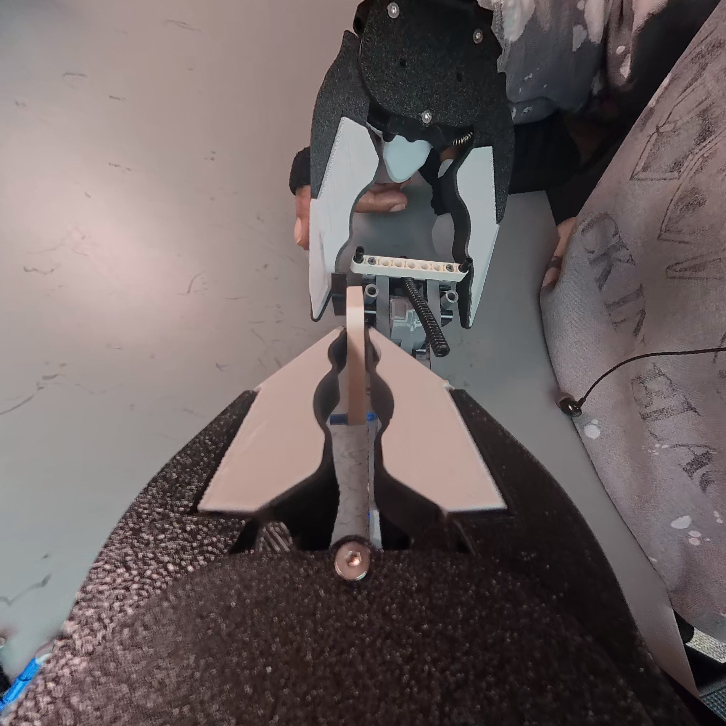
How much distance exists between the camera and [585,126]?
0.33m

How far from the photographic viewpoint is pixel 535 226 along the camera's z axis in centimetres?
29.7

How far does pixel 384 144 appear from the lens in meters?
0.18

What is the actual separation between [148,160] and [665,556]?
474 millimetres

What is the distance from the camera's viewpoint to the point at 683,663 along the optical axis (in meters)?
0.20

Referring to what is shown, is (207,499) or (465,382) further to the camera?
(465,382)

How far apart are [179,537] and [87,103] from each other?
36.8cm

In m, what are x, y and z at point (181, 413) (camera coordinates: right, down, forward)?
(-0.114, 0.032, 0.193)

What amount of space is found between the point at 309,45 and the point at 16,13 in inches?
10.00

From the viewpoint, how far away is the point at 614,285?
0.716 feet

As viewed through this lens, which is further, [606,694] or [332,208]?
[332,208]

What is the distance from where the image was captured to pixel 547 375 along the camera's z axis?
0.812 feet

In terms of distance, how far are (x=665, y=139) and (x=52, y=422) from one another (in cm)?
41.7

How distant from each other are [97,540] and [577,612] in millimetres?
220

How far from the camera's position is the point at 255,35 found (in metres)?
0.31

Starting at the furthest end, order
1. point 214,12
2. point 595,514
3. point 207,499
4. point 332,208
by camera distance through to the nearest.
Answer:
point 214,12 → point 595,514 → point 332,208 → point 207,499

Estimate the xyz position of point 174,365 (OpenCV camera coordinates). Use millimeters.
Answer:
(-124, 2, 201)

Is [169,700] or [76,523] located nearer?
[169,700]

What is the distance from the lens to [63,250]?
0.21m

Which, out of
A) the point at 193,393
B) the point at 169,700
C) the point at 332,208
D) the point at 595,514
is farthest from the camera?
the point at 595,514

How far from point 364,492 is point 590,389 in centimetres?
18.2

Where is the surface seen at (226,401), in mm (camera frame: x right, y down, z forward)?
(-89, 25, 200)

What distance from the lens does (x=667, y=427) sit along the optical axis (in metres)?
0.20
